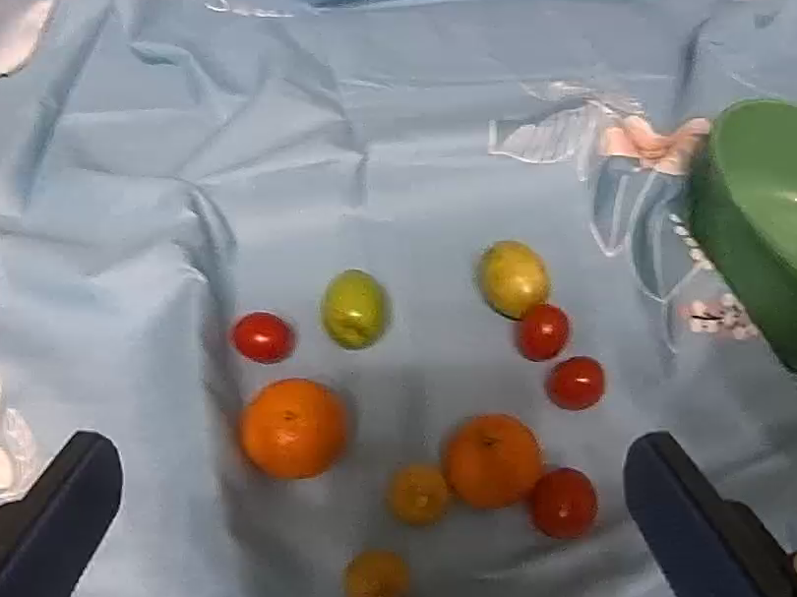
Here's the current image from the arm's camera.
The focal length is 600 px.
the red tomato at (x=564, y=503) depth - 233 mm
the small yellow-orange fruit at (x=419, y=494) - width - 27 mm
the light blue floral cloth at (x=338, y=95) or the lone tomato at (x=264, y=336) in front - the lone tomato
